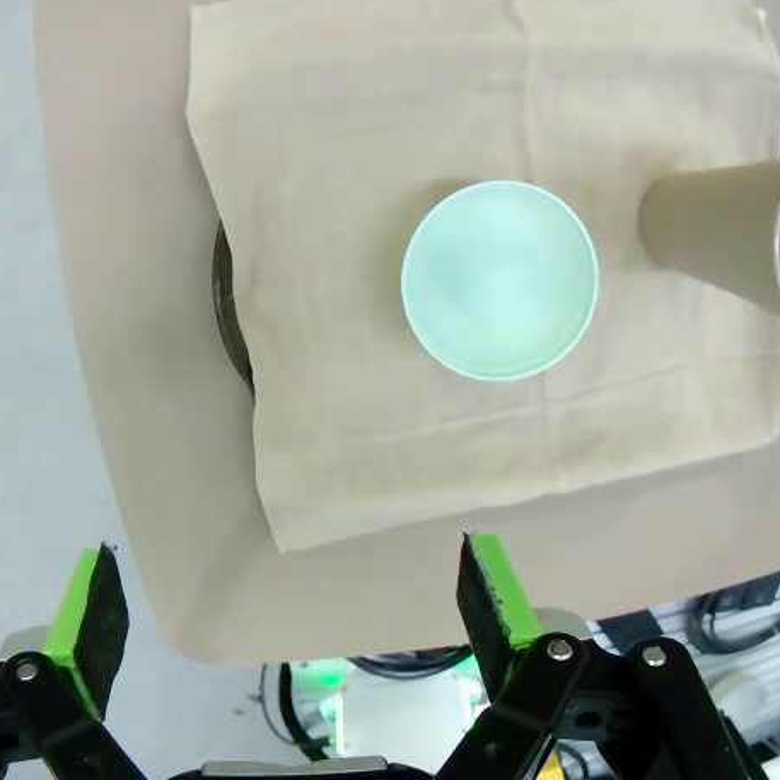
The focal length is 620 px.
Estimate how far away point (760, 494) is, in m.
0.446
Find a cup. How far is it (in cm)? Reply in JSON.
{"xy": [750, 243], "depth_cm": 24.3}
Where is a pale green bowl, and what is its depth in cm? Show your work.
Location: (500, 263)
Endpoints: (500, 181), (500, 379)
Size in pixels = 379 - 181 = 198 px
Actual size: about 11.4 cm
Depth = focal length * actual size / size in pixels = 620 * 11.4 / 198 = 35.7 cm
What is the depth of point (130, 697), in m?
1.645
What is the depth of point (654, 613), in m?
0.653
